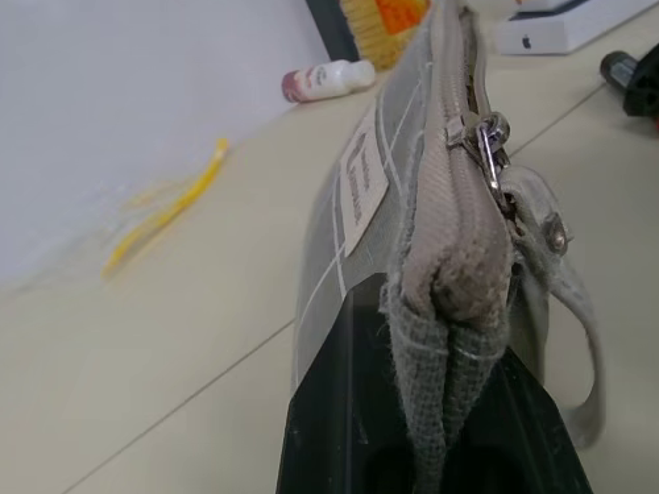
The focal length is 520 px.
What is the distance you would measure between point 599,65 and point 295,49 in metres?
0.401

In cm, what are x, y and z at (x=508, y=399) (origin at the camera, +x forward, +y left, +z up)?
(6.3, -2.2, -1.9)

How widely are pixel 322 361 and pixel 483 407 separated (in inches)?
0.82

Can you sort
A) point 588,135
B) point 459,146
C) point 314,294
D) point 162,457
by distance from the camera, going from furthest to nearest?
point 588,135 → point 162,457 → point 314,294 → point 459,146

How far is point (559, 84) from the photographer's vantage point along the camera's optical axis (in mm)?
344

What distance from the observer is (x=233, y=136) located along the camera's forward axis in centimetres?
63.0

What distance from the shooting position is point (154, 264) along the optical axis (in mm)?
399

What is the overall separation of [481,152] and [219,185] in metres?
0.427

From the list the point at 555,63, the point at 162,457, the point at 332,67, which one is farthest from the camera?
the point at 332,67

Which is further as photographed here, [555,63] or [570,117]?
[555,63]

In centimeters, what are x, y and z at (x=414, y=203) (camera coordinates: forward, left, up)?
(7.1, -1.2, 0.6)

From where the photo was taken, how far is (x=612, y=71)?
29.8cm

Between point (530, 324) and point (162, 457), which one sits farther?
point (162, 457)

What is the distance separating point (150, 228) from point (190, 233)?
0.072 meters

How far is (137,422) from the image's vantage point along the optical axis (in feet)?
0.760

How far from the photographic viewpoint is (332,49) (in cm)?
66.9

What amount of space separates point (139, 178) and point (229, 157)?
10.9 centimetres

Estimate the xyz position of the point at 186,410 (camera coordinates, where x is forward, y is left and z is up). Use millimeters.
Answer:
(223, 60, -69)

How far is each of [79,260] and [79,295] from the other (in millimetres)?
87

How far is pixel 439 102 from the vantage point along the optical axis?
0.098 m

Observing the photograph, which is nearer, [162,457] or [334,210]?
[334,210]

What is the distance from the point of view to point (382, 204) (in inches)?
5.28

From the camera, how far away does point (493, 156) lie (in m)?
0.086
